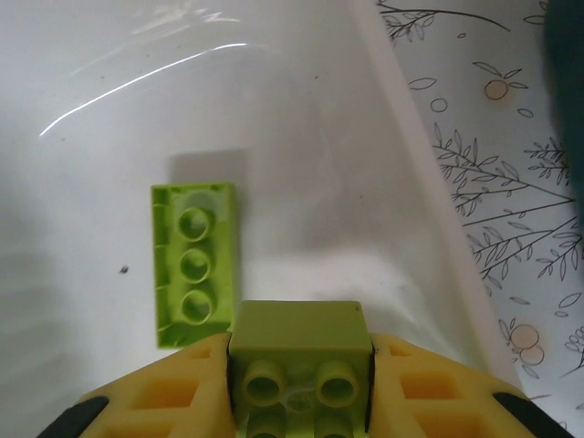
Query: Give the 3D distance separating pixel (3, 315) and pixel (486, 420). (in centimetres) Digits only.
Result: 17.2
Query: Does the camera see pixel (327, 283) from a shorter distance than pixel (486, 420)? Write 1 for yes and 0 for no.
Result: 0
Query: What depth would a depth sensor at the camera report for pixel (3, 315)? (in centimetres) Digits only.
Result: 14.2
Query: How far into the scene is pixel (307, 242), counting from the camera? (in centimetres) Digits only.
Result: 14.3
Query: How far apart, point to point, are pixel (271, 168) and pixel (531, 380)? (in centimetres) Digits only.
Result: 13.1
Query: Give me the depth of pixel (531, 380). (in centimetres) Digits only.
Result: 13.6
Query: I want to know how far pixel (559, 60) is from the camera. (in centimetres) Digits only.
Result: 13.1
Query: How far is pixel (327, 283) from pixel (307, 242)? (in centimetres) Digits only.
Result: 1.8
